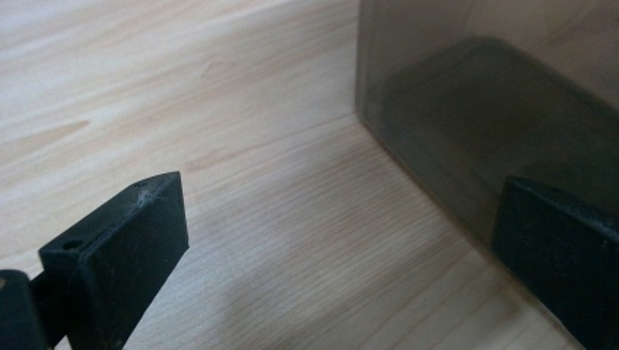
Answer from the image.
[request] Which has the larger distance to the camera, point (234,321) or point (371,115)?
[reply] Point (371,115)
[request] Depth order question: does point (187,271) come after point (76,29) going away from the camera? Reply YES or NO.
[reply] NO
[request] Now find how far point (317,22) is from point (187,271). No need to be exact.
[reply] Roughly 17 centimeters
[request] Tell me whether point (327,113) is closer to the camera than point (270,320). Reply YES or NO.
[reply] NO
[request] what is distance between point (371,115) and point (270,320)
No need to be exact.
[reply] Roughly 10 centimeters
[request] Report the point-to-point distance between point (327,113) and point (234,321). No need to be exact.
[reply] Roughly 11 centimeters
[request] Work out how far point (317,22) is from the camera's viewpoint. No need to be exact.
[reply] Roughly 21 centimeters
